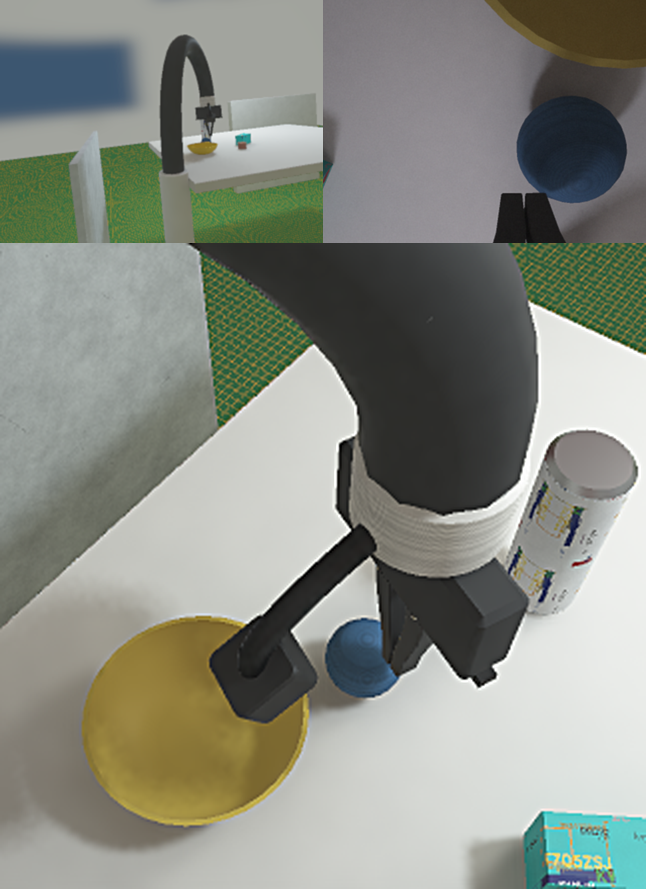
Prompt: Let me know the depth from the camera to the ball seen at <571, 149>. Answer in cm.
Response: 10.6 centimeters

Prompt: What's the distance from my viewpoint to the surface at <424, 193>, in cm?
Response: 18.4 centimeters

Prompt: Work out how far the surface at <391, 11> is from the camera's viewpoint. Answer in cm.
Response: 12.8 centimeters

